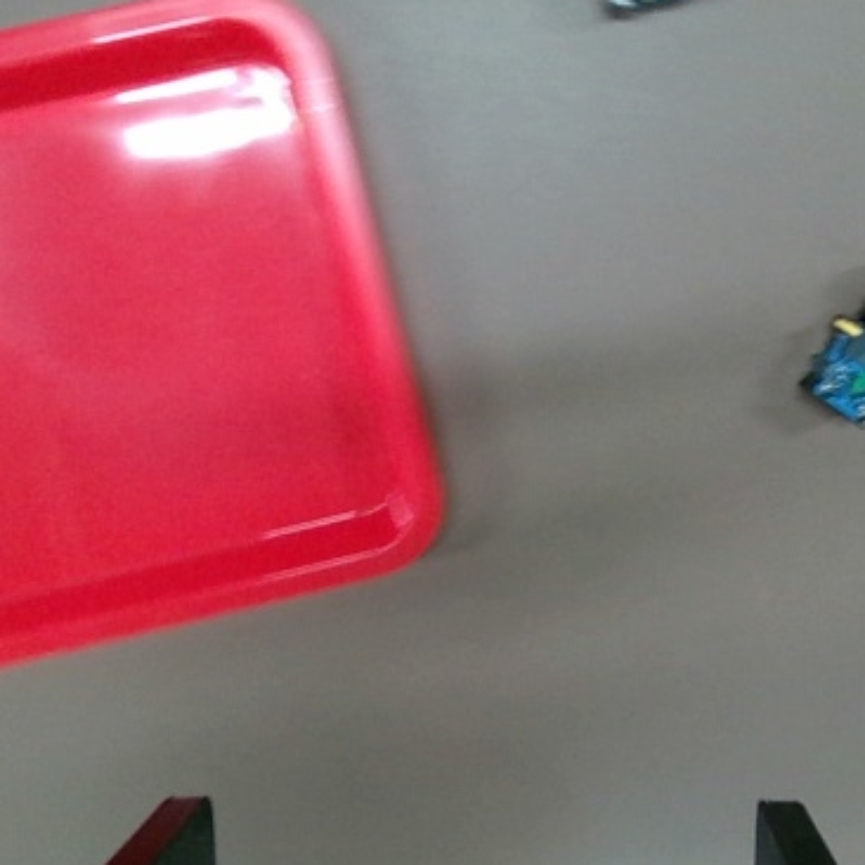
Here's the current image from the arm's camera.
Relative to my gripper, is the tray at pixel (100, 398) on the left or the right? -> left
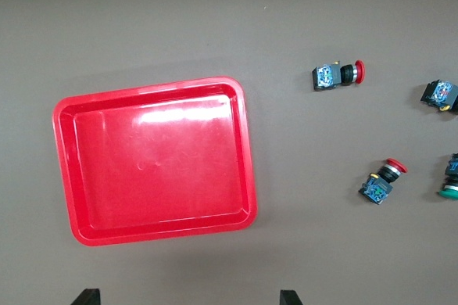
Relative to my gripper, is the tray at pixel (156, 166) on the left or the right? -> left
